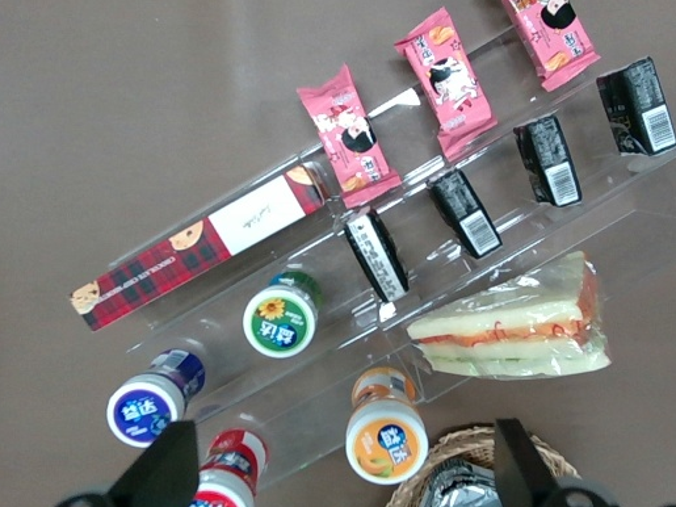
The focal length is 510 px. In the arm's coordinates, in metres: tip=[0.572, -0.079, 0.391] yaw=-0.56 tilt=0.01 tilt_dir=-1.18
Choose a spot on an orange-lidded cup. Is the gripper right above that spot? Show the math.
Orange-lidded cup: at (386, 434)
Where the gripper would land: (370, 274)
Gap right in the image ≈ 0.010 m
Gap up in the image ≈ -0.092 m
Image right, in the arm's axes = (cos(yaw), sin(yaw)) = (cos(-0.56), sin(-0.56)) = (0.847, -0.531)
Image up, in the arm's axes = (-sin(yaw), cos(yaw)) = (0.531, 0.847)
Move = gap right * image right + gap up * image up = 0.010 * (0.847, -0.531) + (-0.092) * (0.531, 0.847) = (-0.040, -0.083) m
Goal = tip + move = (0.572, -0.079) + (-0.040, -0.083) = (0.532, -0.162) m
Length of the move = sqrt((-0.040)^2 + (-0.083)^2) = 0.092 m
Lined up (within 0.02 m)? 0.092 >= 0.02, so no
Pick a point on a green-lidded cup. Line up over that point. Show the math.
Green-lidded cup: at (278, 319)
Where the gripper would land: (370, 274)
Gap right in the image ≈ -0.069 m
Gap up in the image ≈ -0.028 m
Image right, in the arm's axes = (cos(yaw), sin(yaw)) = (cos(-0.56), sin(-0.56)) = (0.847, -0.531)
Image up, in the arm's axes = (-sin(yaw), cos(yaw)) = (0.531, 0.847)
Move = gap right * image right + gap up * image up = -0.069 * (0.847, -0.531) + (-0.028) * (0.531, 0.847) = (-0.073, 0.013) m
Goal = tip + move = (0.572, -0.079) + (-0.073, 0.013) = (0.499, -0.066) m
Length of the move = sqrt((-0.073)^2 + 0.013^2) = 0.074 m
Lined up to begin with (within 0.02 m)? 0.074 >= 0.02, so no
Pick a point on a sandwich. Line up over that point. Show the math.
Sandwich: at (513, 329)
Where the gripper would land: (370, 274)
Gap right in the image ≈ 0.096 m
Gap up in the image ≈ -0.025 m
Image right, in the arm's axes = (cos(yaw), sin(yaw)) = (cos(-0.56), sin(-0.56)) = (0.847, -0.531)
Image up, in the arm's axes = (-sin(yaw), cos(yaw)) = (0.531, 0.847)
Move = gap right * image right + gap up * image up = 0.096 * (0.847, -0.531) + (-0.025) * (0.531, 0.847) = (0.068, -0.072) m
Goal = tip + move = (0.572, -0.079) + (0.068, -0.072) = (0.640, -0.151) m
Length of the move = sqrt(0.068^2 + (-0.072)^2) = 0.099 m
Lined up to begin with (within 0.02 m)? 0.099 >= 0.02, so no
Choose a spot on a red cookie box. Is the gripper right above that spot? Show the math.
Red cookie box: at (193, 250)
Where the gripper would land: (370, 274)
Gap right in the image ≈ -0.152 m
Gap up in the image ≈ 0.020 m
Image right, in the arm's axes = (cos(yaw), sin(yaw)) = (cos(-0.56), sin(-0.56)) = (0.847, -0.531)
Image up, in the arm's axes = (-sin(yaw), cos(yaw)) = (0.531, 0.847)
Move = gap right * image right + gap up * image up = -0.152 * (0.847, -0.531) + 0.020 * (0.531, 0.847) = (-0.118, 0.098) m
Goal = tip + move = (0.572, -0.079) + (-0.118, 0.098) = (0.454, 0.019) m
Length of the move = sqrt((-0.118)^2 + 0.098^2) = 0.153 m
Lined up (within 0.02 m)? 0.153 >= 0.02, so no
